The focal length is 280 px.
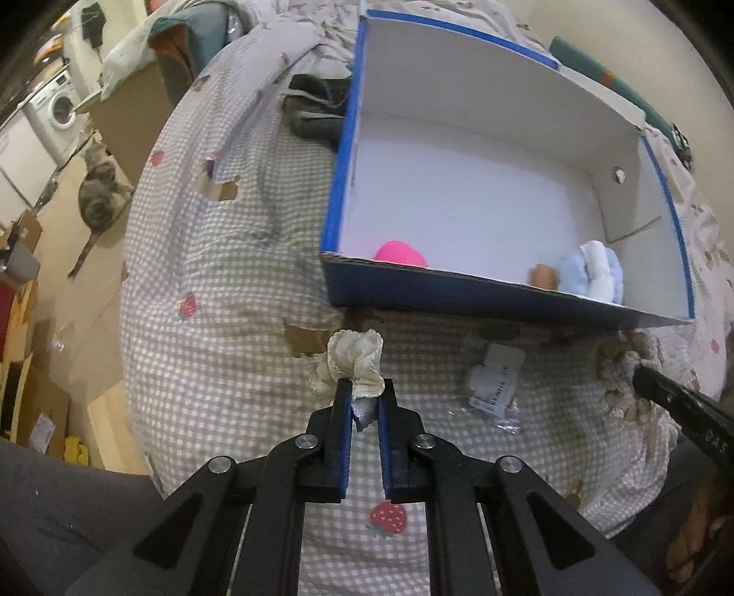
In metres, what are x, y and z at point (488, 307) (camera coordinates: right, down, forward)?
(0.078, -0.003, 0.164)

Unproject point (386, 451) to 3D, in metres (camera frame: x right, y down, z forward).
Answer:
(0.007, 0.041, 0.075)

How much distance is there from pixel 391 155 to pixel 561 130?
21.3 centimetres

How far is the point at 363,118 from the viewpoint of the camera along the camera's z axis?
0.835 ft

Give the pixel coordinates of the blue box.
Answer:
(482, 294)

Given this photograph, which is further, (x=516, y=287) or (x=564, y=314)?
(x=564, y=314)

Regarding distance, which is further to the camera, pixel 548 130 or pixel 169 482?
pixel 548 130

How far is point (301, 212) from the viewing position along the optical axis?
249 mm

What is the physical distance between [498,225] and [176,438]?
1.060 ft

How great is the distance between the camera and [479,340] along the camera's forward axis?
21.0cm

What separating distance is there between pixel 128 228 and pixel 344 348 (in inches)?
11.53

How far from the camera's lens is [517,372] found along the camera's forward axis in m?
0.187

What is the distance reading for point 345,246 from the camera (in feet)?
0.750

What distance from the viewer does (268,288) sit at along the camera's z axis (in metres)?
0.212

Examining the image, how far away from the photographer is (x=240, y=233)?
22.9 centimetres

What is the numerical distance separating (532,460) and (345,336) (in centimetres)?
16.6

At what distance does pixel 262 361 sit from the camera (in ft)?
0.626
